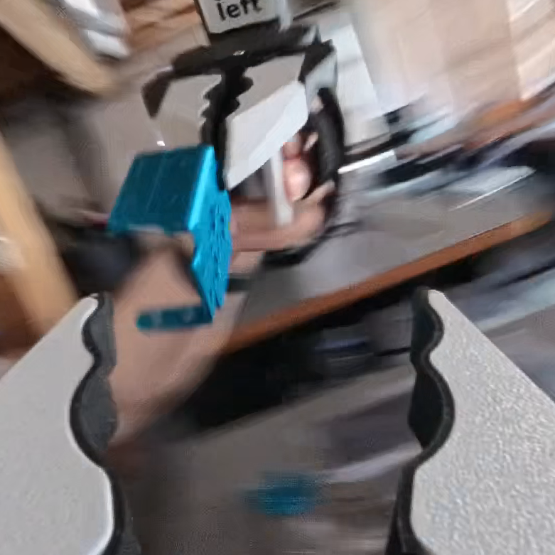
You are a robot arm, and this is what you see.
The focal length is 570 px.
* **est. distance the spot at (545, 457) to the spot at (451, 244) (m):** 1.13
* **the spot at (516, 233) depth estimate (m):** 1.16
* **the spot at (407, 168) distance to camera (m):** 3.90
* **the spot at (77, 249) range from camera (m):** 1.48
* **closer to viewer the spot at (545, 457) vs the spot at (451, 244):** spot at (545, 457)
